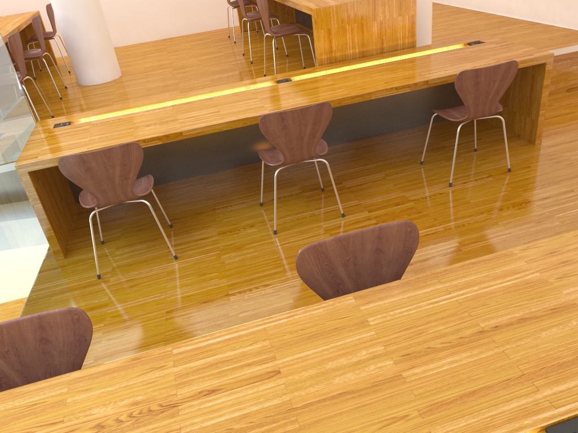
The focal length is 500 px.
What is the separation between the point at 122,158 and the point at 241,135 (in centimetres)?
130

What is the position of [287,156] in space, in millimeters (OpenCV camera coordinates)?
(-10, -319, 2653)

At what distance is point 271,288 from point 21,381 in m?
1.23

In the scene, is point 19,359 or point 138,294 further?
point 138,294

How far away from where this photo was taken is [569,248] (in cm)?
143

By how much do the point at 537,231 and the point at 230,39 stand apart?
4.55 meters

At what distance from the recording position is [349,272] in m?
1.52

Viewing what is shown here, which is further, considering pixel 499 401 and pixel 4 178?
pixel 4 178

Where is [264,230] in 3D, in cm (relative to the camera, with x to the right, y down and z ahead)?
(-14, 8, 287)

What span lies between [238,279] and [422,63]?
1.89 m

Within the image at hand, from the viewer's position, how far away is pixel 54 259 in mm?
2879

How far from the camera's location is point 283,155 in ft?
8.68

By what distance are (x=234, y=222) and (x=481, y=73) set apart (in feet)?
5.32

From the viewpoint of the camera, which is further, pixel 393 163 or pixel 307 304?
pixel 393 163

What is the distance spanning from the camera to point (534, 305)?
49.3 inches

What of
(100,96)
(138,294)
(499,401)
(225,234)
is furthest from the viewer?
(100,96)

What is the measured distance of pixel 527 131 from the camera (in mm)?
3437

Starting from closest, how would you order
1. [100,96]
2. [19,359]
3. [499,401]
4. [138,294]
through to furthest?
[499,401] < [19,359] < [138,294] < [100,96]

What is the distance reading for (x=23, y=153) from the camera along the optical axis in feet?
8.84

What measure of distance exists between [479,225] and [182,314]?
1591 mm

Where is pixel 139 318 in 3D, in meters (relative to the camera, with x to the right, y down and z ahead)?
(-0.70, 0.48, 2.33)

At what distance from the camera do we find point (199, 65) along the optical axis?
4999mm

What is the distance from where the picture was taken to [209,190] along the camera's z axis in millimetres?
3404
